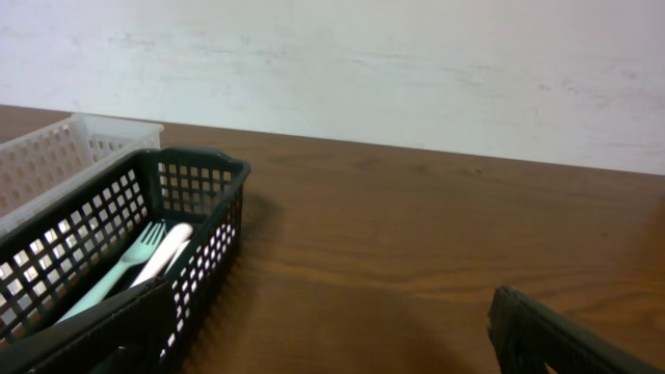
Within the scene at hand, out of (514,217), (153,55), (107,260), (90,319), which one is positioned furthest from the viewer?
(153,55)

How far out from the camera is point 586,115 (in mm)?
541

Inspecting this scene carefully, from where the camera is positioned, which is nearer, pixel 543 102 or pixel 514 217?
pixel 514 217

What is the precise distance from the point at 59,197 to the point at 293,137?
389mm

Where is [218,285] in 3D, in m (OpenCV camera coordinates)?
(-0.103, 0.093, 0.313)

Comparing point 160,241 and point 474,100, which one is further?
point 474,100

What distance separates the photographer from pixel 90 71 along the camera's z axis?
0.591m

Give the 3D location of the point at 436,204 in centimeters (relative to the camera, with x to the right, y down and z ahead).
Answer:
(14.6, 2.5, 45.8)

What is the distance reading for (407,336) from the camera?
0.918ft

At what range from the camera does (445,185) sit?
19.90 inches

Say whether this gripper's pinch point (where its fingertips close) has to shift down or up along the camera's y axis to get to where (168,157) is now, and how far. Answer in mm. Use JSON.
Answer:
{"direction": "up", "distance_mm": 64}

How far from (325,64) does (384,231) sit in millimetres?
293

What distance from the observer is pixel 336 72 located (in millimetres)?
544

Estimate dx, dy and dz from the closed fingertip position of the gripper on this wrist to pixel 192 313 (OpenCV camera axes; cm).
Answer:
(-11.0, 6.8, 17.5)

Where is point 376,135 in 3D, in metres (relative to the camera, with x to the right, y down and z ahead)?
(0.083, -0.088, 0.598)

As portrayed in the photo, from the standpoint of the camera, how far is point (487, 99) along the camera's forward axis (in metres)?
0.545

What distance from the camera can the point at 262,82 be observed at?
22.34 inches

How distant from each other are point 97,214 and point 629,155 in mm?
769

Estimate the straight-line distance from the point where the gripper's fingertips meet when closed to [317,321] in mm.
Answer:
209

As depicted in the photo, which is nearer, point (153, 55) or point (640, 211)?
point (640, 211)

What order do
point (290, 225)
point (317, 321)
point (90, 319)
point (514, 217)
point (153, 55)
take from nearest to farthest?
point (90, 319) < point (317, 321) < point (290, 225) < point (514, 217) < point (153, 55)

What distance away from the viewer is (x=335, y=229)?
15.70 inches

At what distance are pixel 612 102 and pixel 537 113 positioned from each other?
0.357ft

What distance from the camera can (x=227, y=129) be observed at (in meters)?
0.630

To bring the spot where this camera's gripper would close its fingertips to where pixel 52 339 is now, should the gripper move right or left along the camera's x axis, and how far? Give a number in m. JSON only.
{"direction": "left", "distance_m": 0.049}

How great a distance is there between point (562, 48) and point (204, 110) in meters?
0.586

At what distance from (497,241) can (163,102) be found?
1.911 ft
